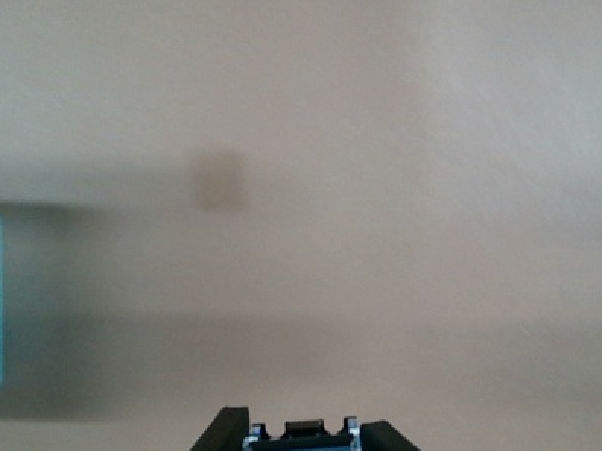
Say the depth of the spot at pixel (175, 269). Give it in centimetres. No need to be exact.
Answer: Depth: 30 cm.
Say the depth of the spot at pixel (40, 195). Give it in centimetres. No need to be exact.
Answer: Depth: 29 cm.
Say the depth of the spot at pixel (67, 268). Give it in centimetres. No need to be exact.
Answer: Depth: 30 cm.
Say the depth of the spot at pixel (347, 445). Give it in centimetres. No need to be exact.
Answer: Depth: 14 cm.
Say the depth of the spot at pixel (440, 81). Give it in centimetres. No need to be exact.
Answer: Depth: 28 cm.
Say the depth of the spot at pixel (47, 305). Give it in centimetres. No need to be exact.
Answer: Depth: 30 cm.
So how far away from us is the spot at pixel (563, 377) in this picture? Give it in centimetres. No need to be exact.
Answer: That's 30 cm.
What's the distance between the spot at pixel (67, 268) and the spot at pixel (440, 81)? Give it in centimetres. No need to be exact.
Answer: approx 20 cm
